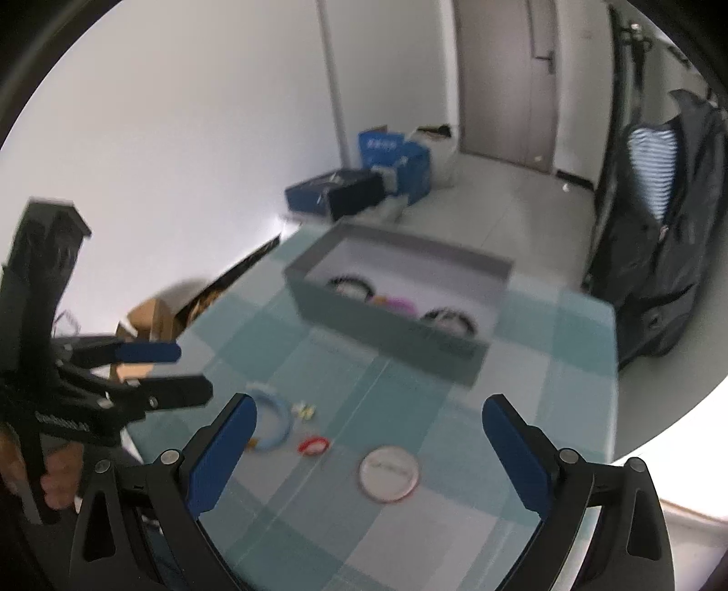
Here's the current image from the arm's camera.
1. How far away does the round badge located at (x=388, y=473) sit from the point where this was shot?
A) 17.3 cm B) 24.9 cm C) 8.3 cm D) 11.9 cm
A) 17.3 cm
2. How big is the depth gap between point (x=476, y=146) and point (x=266, y=515)?
A) 183.9 cm B) 372.7 cm C) 44.8 cm D) 90.8 cm
A) 183.9 cm
3. The round badge located at (x=388, y=473) and point (x=387, y=522): distance?
A) 3.6 cm B) 1.9 cm C) 0.5 cm D) 1.0 cm
A) 3.6 cm
4. How far is point (x=281, y=181) from where the picture was taken?
A) 102.7 cm B) 202.5 cm
A) 102.7 cm
5. Which is the more faraway one, point (x=387, y=522) or point (x=501, y=99)?
A) point (x=501, y=99) B) point (x=387, y=522)
A) point (x=501, y=99)
6. What is the distance between point (x=394, y=298) and point (x=266, y=515), measured point to point?
A) 13.4 cm B) 8.1 cm C) 37.0 cm D) 22.3 cm
D) 22.3 cm
7. Estimate depth: point (x=394, y=298).
A) 27.3 cm B) 15.3 cm C) 86.6 cm D) 48.6 cm
A) 27.3 cm
8. Give me the depth of point (x=425, y=295).
A) 28.5 cm B) 55.3 cm
A) 28.5 cm
